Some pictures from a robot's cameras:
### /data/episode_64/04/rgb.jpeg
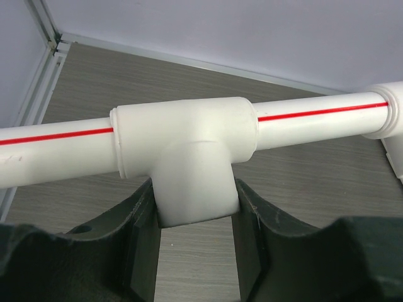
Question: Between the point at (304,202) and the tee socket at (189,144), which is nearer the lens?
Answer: the tee socket at (189,144)

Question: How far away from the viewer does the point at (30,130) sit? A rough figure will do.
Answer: 11 cm

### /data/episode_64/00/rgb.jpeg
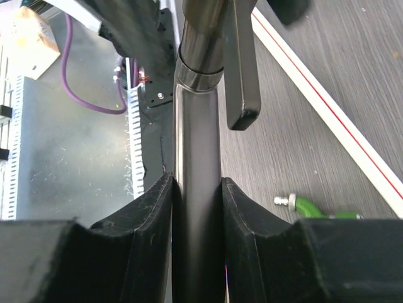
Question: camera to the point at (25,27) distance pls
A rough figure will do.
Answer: 56 cm

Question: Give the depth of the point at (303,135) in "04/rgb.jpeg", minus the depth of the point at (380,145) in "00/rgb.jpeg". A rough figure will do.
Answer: -18 cm

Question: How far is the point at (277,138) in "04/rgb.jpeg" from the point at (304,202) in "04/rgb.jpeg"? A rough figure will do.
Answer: 47 cm

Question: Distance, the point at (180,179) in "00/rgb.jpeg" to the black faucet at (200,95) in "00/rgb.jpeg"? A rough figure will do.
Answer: 5 cm

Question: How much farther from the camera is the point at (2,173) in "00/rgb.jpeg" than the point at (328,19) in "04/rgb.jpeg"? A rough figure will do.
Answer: 10 cm

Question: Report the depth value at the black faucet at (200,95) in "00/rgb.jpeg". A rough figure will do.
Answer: 14 cm

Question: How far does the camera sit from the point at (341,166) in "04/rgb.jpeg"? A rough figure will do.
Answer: 60 cm

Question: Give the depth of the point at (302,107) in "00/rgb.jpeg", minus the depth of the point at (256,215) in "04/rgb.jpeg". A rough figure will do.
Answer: 26 cm

